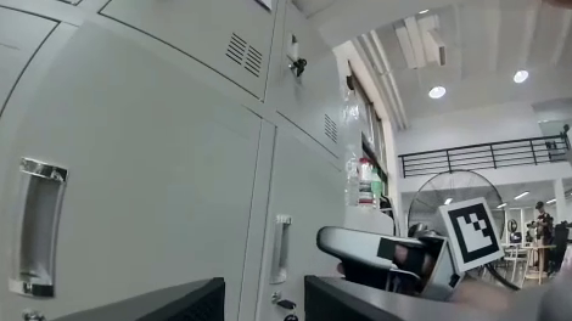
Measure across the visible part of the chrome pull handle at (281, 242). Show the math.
True size ≈ 11.2 cm
Edges: (278, 283), (284, 215)
Size in the image = √((284 − 278)² + (283 − 215)²) = 68 px
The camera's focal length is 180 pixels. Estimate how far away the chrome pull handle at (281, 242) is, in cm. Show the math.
Distance from the camera = focal length × true size ÷ size in the image = 180 × 11.2 ÷ 68 = 29.6 cm
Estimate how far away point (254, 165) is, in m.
0.259
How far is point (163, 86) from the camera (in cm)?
17.0
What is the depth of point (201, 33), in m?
0.200
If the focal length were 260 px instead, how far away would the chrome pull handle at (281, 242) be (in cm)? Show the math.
Distance from the camera = focal length × true size ÷ size in the image = 260 × 11.2 ÷ 68 = 42.8 cm
